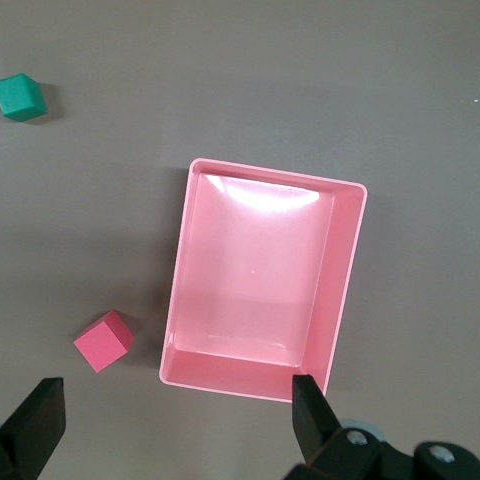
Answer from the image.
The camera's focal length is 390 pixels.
If someone looks at a mirrored copy of this photo, which side, right or left, should they search for the green cube at column 18, row 92?
right
Splitting the image down the middle and listing items per half, on which half's list, left or right, does the green cube at column 18, row 92 appear?
left
